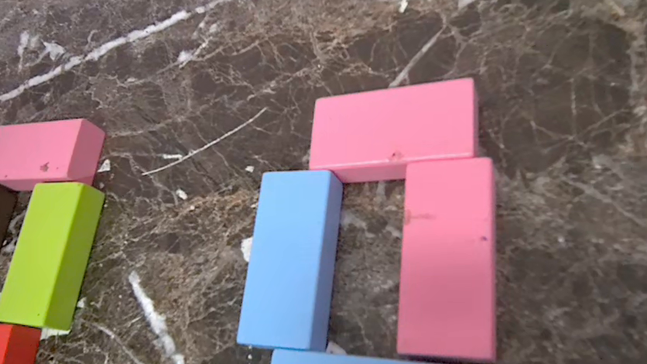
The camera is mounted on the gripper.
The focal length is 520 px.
- What width must the gripper clear to close on the green block at pixel <41, 290> in millimeters?
= 34
- What width must the gripper clear to close on the pink block at pixel <449, 273> in millimeters?
= 29
- From end to end, how long is the pink block at pixel <449, 273> in millimeters?
= 60
- Who's closer to the camera, the pink block at pixel <449, 273> or the green block at pixel <41, 290>?
= pink block
